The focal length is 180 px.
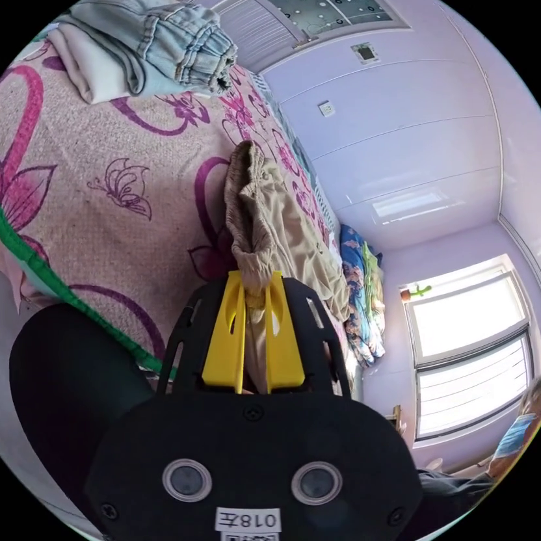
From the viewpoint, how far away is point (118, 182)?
121mm

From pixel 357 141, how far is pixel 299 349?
1.751m

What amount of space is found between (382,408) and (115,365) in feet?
6.198

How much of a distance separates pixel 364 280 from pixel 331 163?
1037 mm

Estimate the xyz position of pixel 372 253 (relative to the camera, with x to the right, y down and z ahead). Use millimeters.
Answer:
(1167, -187, 1902)

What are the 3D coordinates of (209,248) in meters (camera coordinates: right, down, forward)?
(-0.078, -0.028, 0.226)

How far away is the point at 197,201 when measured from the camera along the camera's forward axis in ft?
0.721

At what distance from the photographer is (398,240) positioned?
1.859m

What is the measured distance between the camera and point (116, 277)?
0.408ft

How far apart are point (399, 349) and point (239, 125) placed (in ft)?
6.447

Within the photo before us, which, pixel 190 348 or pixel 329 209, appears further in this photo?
pixel 329 209

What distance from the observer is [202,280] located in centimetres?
20.7

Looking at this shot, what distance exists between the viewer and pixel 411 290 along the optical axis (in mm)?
1643

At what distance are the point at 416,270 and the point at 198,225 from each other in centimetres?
226.3

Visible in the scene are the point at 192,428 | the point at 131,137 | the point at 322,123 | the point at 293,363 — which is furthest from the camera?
the point at 322,123

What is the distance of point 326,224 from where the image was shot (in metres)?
1.284

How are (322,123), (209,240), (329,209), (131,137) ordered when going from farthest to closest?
(329,209), (322,123), (209,240), (131,137)

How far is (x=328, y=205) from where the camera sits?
5.341ft

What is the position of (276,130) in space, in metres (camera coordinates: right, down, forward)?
(0.041, -0.685, 0.743)

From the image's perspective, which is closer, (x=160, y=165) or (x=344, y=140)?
(x=160, y=165)

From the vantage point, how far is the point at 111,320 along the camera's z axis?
0.122 metres

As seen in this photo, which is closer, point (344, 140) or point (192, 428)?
point (192, 428)

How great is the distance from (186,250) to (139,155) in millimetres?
123
